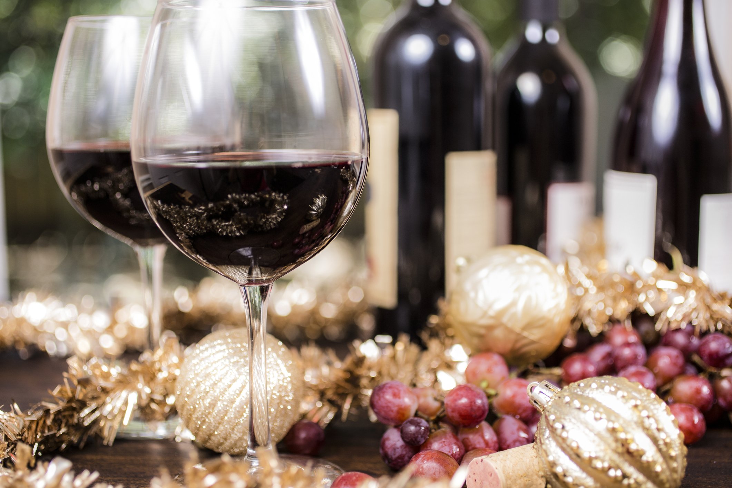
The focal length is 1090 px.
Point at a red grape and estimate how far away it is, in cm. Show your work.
Position in the image: (433, 465)
Edge pixels: (409, 463), (459, 467)
Apparent size = √((459 − 409)² + (467 − 463)²) = 50 px
Real size ≈ 2.2 cm
Distance from the camera = focal length × real size / apparent size = 1090 × 2.2 / 50 = 48.0 cm
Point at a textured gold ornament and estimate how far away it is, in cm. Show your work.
Position in the image: (511, 304)
Edge pixels: (448, 298), (571, 312)
Apparent size = √((571 − 448)² + (312 − 298)²) = 124 px
Real size ≈ 6.5 cm
Distance from the camera = focal length × real size / apparent size = 1090 × 6.5 / 124 = 57.1 cm
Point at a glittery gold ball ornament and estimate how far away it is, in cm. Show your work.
Position in the image: (230, 391)
Edge pixels: (176, 402), (301, 377)
Apparent size = √((301 − 176)² + (402 − 377)²) = 127 px
Real size ≈ 6.1 cm
Distance from the camera = focal length × real size / apparent size = 1090 × 6.1 / 127 = 52.4 cm
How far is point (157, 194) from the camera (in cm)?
46.5
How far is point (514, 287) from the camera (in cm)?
56.9
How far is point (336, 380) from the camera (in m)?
0.557
